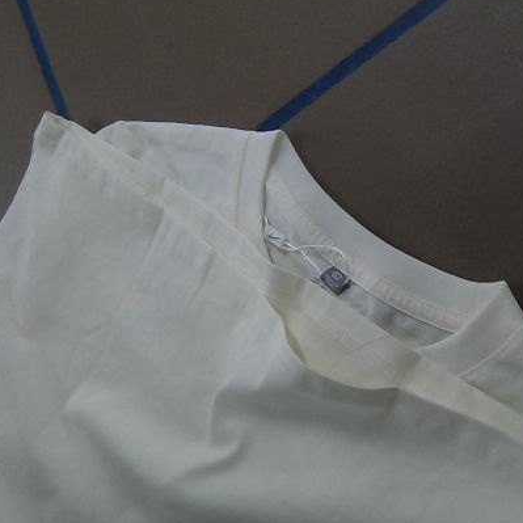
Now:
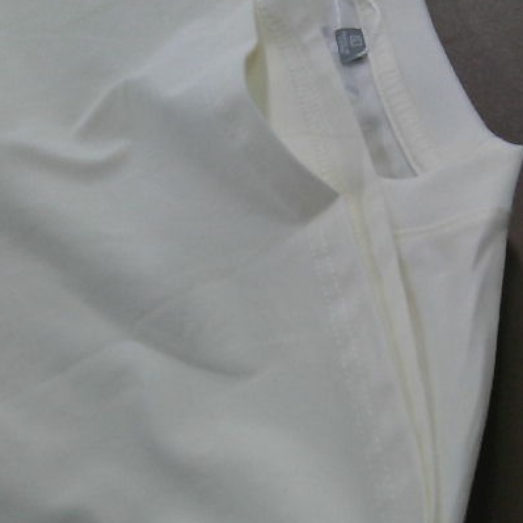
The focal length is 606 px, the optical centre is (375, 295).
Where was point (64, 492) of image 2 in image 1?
out of view
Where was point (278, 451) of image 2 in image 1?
out of view
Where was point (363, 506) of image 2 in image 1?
out of view
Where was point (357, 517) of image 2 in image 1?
out of view
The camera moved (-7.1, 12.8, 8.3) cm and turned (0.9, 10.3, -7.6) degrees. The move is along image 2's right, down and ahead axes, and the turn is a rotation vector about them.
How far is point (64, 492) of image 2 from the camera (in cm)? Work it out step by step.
Same point in image 1: out of view, so can't triangulate
Depth ~ 24.4 cm
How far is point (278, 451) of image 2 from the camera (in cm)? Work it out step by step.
Same point in image 1: out of view, so can't triangulate
Depth ~ 23.3 cm
